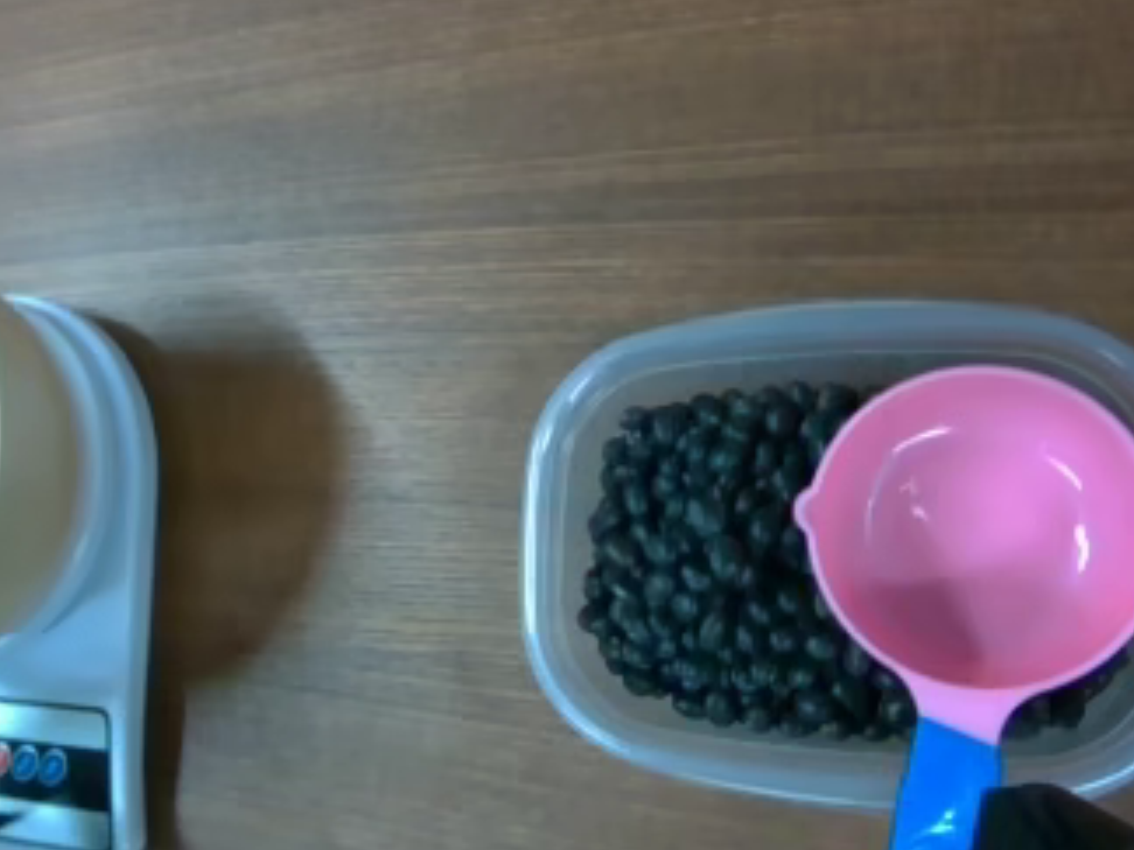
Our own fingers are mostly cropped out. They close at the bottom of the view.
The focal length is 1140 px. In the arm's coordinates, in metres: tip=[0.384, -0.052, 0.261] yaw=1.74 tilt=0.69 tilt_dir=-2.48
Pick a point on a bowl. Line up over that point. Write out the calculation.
Bowl: at (855, 341)
Spot straight below the gripper: (758, 686)
Error right in the picture ≈ 0.029 m
Error up in the picture ≈ 0.087 m
Picture right, in the arm's axes = (cos(yaw), sin(yaw)) = (cos(1.74), sin(1.74)) = (-0.168, 0.986)
Picture up, in the arm's axes = (-sin(yaw), cos(yaw)) = (-0.986, -0.168)
Move = error right · picture right + error up · picture up = 0.029 · (-0.168, 0.986) + 0.087 · (-0.986, -0.168) = (-0.091, 0.014) m
Goal = tip + move = (0.384, -0.052) + (-0.091, 0.014) = (0.293, -0.038) m
Distance to move = √((-0.091)² + 0.014²) = 0.092 m
Lined up to begin with (within 0.02 m)? 0.092 ≥ 0.02, so no
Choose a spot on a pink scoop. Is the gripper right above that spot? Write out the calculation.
Pink scoop: at (978, 508)
Spot straight below the gripper: (758, 686)
Error right in the picture ≈ 0.055 m
Error up in the picture ≈ 0.044 m
Picture right, in the arm's axes = (cos(yaw), sin(yaw)) = (cos(1.74), sin(1.74)) = (-0.168, 0.986)
Picture up, in the arm's axes = (-sin(yaw), cos(yaw)) = (-0.986, -0.168)
Move = error right · picture right + error up · picture up = 0.055 · (-0.168, 0.986) + 0.044 · (-0.986, -0.168) = (-0.053, 0.047) m
Goal = tip + move = (0.384, -0.052) + (-0.053, 0.047) = (0.331, -0.005) m
Distance to move = √((-0.053)² + 0.047²) = 0.071 m
Lined up (within 0.02 m)? 0.071 ≥ 0.02, so no
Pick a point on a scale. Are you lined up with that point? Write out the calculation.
Scale: at (8, 736)
Spot straight below the gripper: (758, 686)
Error right in the picture ≈ -0.286 m
Error up in the picture ≈ -0.030 m
Picture right, in the arm's axes = (cos(yaw), sin(yaw)) = (cos(1.74), sin(1.74)) = (-0.168, 0.986)
Picture up, in the arm's axes = (-sin(yaw), cos(yaw)) = (-0.986, -0.168)
Move = error right · picture right + error up · picture up = -0.286 · (-0.168, 0.986) + (-0.030) · (-0.986, -0.168) = (0.078, -0.277) m
Goal = tip + move = (0.384, -0.052) + (0.078, -0.277) = (0.462, -0.329) m
Distance to move = √(0.078² + (-0.277)²) = 0.288 m
Lined up (within 0.02 m)? 0.288 ≥ 0.02, so no
